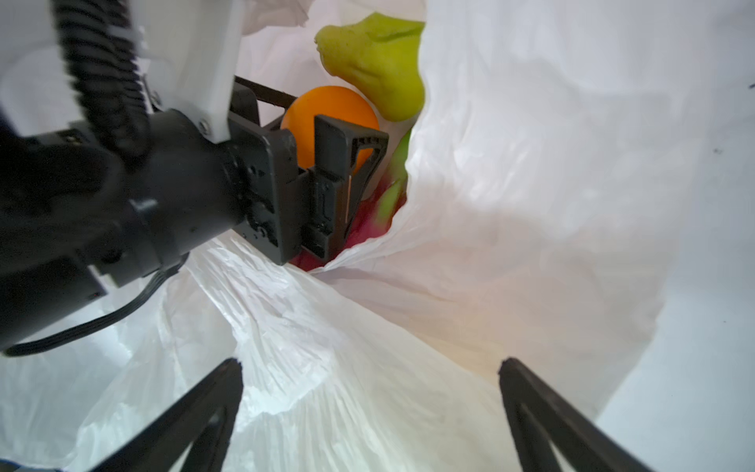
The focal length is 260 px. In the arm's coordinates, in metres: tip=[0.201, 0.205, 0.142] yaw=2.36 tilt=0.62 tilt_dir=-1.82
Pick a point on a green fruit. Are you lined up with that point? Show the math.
Green fruit: pixel (376, 61)
Where the gripper would land, going straight down: (419, 298)
Offset right in the image ≈ -0.014 m
Offset up in the image ≈ 0.151 m
Image right, in the arm's axes = (cos(yaw), sin(yaw)) = (cos(2.36), sin(2.36)) = (-0.710, 0.704)
Image up, in the arm's axes = (-sin(yaw), cos(yaw)) = (-0.704, -0.710)
Move = offset right × image right + offset up × image up = -0.014 × (-0.710, 0.704) + 0.151 × (-0.704, -0.710) = (-0.096, -0.117) m
New position = tip + move = (0.201, 0.205) + (-0.096, -0.117) = (0.105, 0.088) m
Distance to move = √((-0.096)² + (-0.117)²) = 0.151 m
Lined up (within 0.02 m)? 0.151 ≥ 0.02, so no
